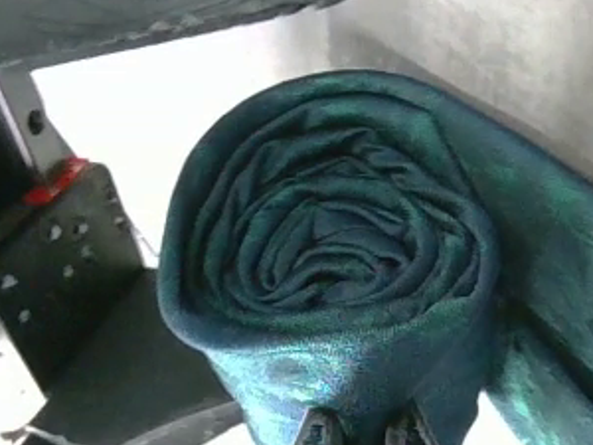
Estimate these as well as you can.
So which is further, the spot at pixel (408, 236) or the spot at pixel (202, 129)?
spot at pixel (202, 129)
So how far away from us is the spot at pixel (250, 335) in this picture in mm?
128
How far off is the spot at pixel (198, 273) from whoever took this picture in mm?
140
I want to know how far the spot at pixel (467, 36) is from the camera. I need it in mm.
129
Can you estimate how far the spot at pixel (250, 335) is from the spot at pixel (202, 129) in mm?
159
What distance separates the spot at pixel (390, 236) from the camera in mm?
140
How distant is the spot at pixel (408, 236) from the spot at pixel (198, 273) in mm?
38
